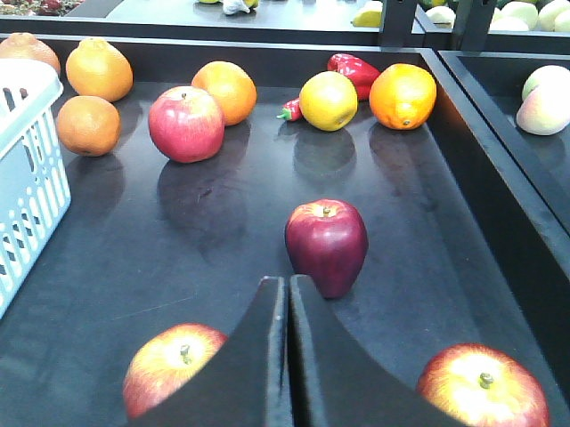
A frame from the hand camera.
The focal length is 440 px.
The tray at column 161, row 244 lands on which side, left or right, if the image is flipped top-to-bottom?
1: right
2: left
2
Hit the basket at column 34, row 187 sideways toward the farthest side edge of the frame. Which way is that, right or left?
1: left
2: right
2
If you stood behind the camera looking the way it points, which hand would be on the side of the basket at column 34, row 187: right or left?
1: left
2: right
1
If the two objects switched spots, which would shift left in the camera's view, the bright red apple at column 325, row 230 or the dark red apple at column 187, row 126?
1: the bright red apple
2: the dark red apple
1
